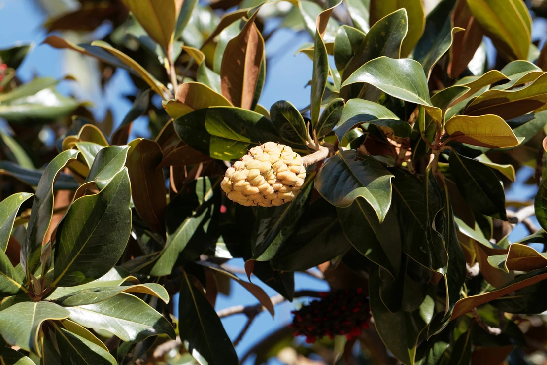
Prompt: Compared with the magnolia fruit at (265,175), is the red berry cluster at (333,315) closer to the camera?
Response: nope

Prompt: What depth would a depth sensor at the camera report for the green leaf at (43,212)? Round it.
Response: 82 cm

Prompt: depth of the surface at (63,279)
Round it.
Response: 83 cm

